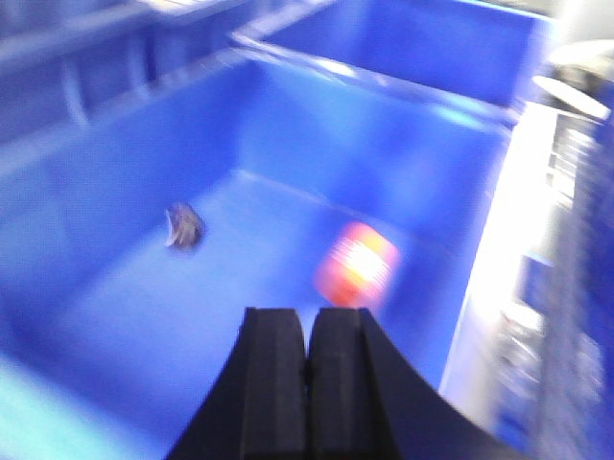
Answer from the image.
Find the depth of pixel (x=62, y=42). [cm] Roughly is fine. ~48 cm
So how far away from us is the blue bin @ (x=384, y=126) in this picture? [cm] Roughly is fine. ~50 cm
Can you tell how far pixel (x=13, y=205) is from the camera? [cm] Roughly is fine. ~33 cm
